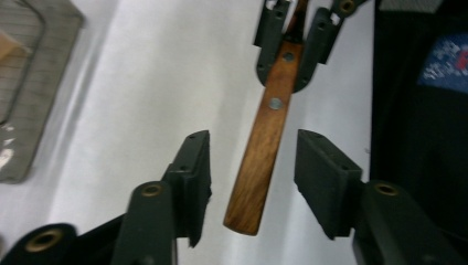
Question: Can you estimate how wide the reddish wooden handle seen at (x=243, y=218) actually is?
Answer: About 0.5 inches.

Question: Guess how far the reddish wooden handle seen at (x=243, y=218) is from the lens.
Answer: 4.1 inches or so.

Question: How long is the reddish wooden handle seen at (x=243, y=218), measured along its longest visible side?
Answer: Probably 3.8 inches.

